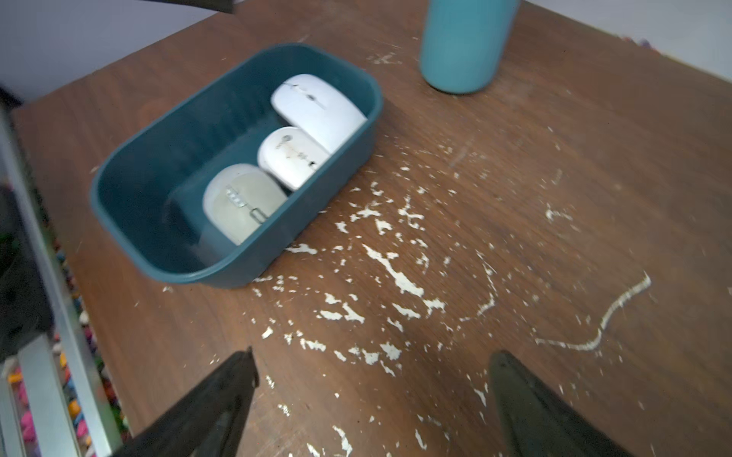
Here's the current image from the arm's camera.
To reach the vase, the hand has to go right.
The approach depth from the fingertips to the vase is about 0.259m.
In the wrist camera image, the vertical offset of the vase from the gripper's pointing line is 0.122m up.
